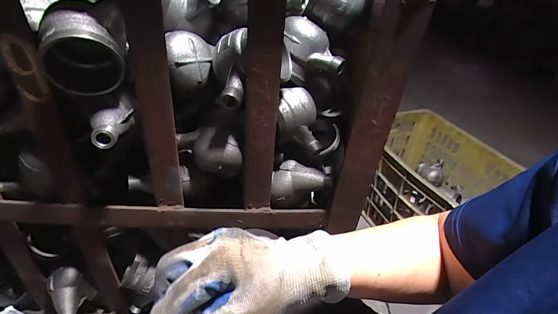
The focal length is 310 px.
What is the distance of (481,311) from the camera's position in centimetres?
19.5

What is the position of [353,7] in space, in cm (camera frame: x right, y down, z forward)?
(9.5, -19.2, 40.0)

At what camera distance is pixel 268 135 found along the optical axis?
1.325 feet

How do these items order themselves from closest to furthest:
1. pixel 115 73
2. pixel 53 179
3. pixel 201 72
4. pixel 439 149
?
pixel 115 73 < pixel 201 72 < pixel 53 179 < pixel 439 149

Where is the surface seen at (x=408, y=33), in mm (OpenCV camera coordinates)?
(137, -131, 330)

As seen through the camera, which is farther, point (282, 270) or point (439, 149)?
point (439, 149)

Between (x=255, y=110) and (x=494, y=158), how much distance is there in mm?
920

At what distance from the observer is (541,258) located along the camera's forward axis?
0.180 metres

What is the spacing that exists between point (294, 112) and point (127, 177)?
0.851ft

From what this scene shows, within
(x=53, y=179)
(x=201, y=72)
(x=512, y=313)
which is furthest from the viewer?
(x=53, y=179)

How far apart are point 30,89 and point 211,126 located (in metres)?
0.211

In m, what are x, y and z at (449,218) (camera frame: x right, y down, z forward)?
(0.172, 0.062, 0.315)

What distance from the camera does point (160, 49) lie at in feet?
1.134

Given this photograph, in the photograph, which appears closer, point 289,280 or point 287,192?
point 289,280

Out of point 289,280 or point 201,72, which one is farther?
point 201,72

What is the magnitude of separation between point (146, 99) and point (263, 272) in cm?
25.6

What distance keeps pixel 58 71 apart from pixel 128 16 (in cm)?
9.9

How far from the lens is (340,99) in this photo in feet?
1.661

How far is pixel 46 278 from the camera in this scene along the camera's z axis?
0.572 metres

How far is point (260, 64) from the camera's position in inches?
13.62

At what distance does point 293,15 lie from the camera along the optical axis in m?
0.416

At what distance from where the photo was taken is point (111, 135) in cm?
34.4

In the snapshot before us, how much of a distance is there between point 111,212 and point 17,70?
0.717 ft
